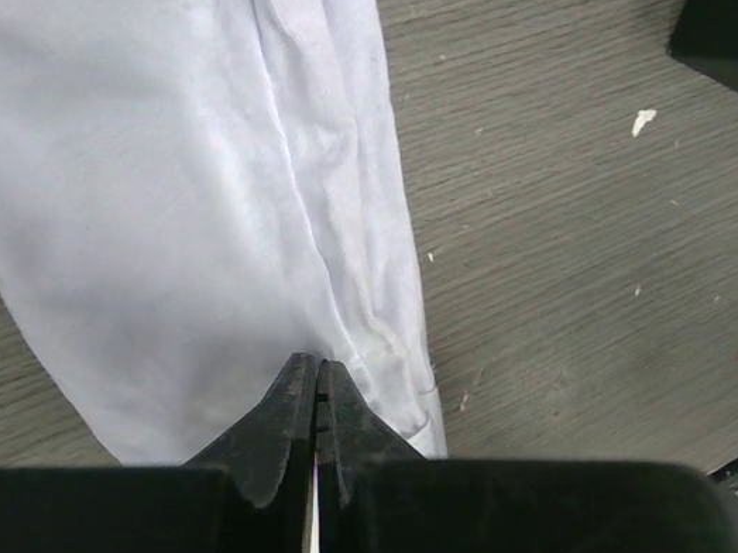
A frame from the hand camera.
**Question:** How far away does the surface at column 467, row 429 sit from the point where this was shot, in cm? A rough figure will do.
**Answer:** About 21 centimeters.

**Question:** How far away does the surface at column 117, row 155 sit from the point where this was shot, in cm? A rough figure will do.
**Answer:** About 12 centimeters.

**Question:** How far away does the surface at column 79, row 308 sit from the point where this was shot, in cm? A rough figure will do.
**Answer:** About 13 centimeters.

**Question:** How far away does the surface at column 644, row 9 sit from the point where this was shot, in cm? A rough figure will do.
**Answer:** About 18 centimeters.

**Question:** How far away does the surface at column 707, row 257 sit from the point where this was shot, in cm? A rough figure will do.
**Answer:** About 24 centimeters.

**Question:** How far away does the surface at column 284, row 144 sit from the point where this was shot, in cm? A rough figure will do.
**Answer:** About 13 centimeters.

